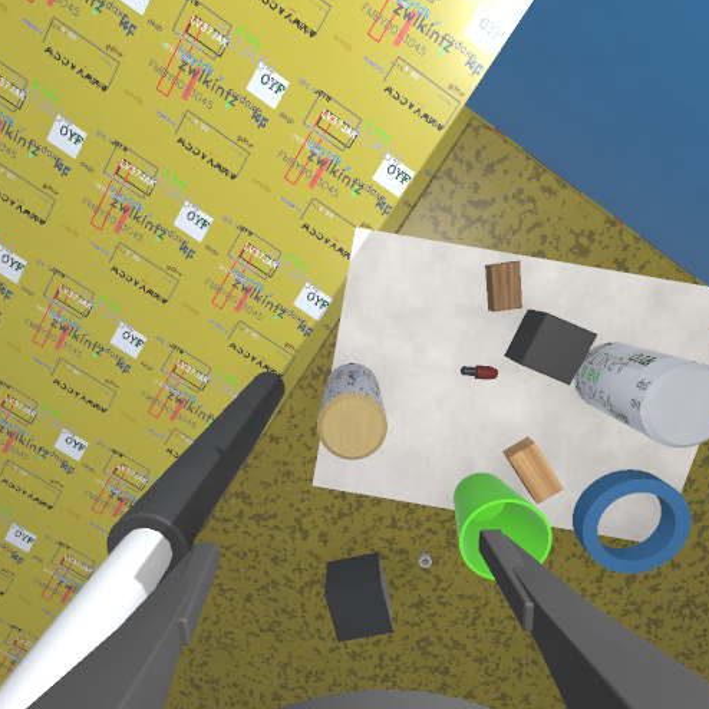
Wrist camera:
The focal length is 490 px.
| sideways offset of the block at [533, 470] from fingertips | Right 19.9 centimetres |
| range to the cube at [358, 597] from gripper tips | 38.5 centimetres |
| in-plane offset from the tool axis to the block at [550, 345] | Right 19.0 centimetres, then up 1.5 centimetres |
| the can at [656, 392] sideways distance from gripper | Right 23.7 centimetres |
| remaining stroke from the gripper tips to the block at [533, 470] | 32.8 centimetres |
| TCP lateral offset to the cup at [497, 517] | Right 17.4 centimetres |
| offset from gripper axis to the block at [504, 286] | Right 15.6 centimetres, then up 6.5 centimetres |
